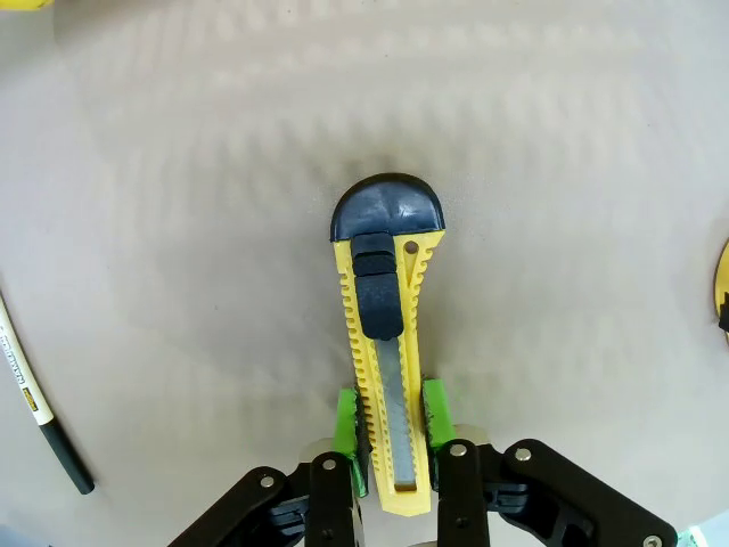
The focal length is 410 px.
sensor-to-spot at column 469, row 287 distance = 14.4 cm.
the yellow-and-black utility knife at column 386, row 331 depth from viewpoint = 12.6 cm.
viewer distance to the spot at column 464, row 218 = 13.8 cm.
the spot at column 318, row 99 depth from viewpoint = 13.0 cm.
direct distance the yellow-and-black utility knife at column 386, row 331–the spot at column 344, row 396 = 3.0 cm.
estimated 3D distance, the spot at column 407, row 42 to the spot at column 469, row 287 = 8.8 cm.
the spot at column 594, row 152 distance from viewpoint = 12.8 cm.
